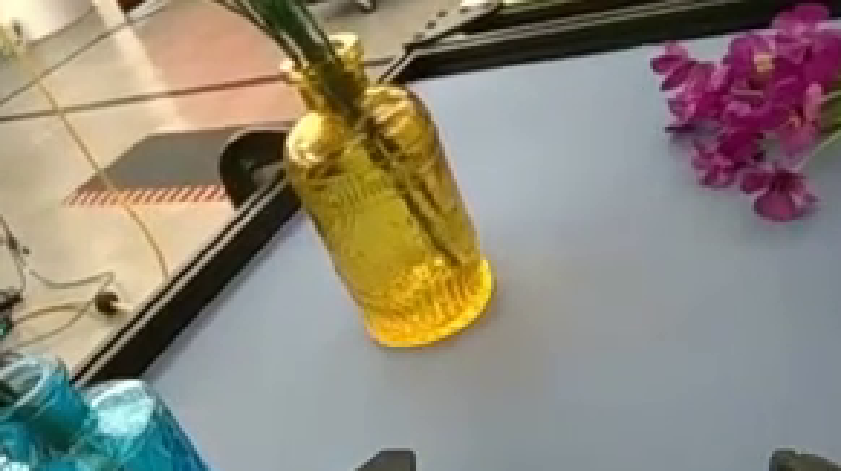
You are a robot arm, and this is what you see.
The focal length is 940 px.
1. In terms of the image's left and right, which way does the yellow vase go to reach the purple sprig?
right
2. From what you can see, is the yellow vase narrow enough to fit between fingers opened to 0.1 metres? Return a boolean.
true
